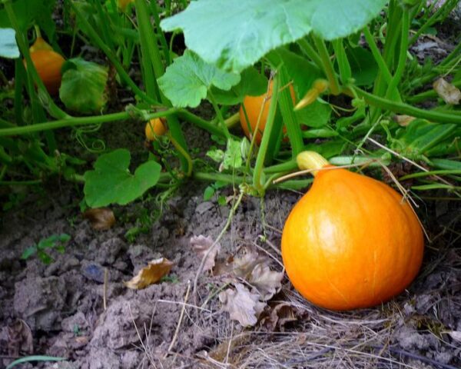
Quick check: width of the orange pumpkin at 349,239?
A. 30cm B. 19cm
B. 19cm
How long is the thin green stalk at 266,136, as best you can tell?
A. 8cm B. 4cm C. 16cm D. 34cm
C. 16cm
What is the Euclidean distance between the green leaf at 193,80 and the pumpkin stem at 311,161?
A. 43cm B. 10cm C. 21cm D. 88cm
C. 21cm
